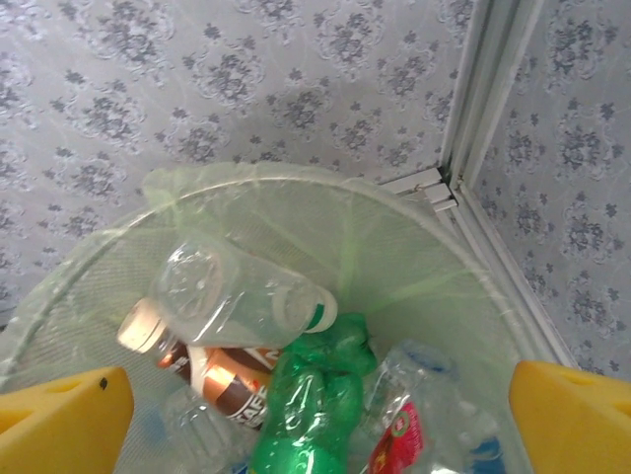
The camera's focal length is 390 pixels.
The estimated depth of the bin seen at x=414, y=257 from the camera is 21.8 cm.
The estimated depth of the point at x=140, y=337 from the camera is 23.3 cm.
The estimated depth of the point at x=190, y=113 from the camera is 36.8 cm.
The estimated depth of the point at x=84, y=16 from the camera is 27.2 cm.
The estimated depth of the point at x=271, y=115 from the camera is 39.9 cm.
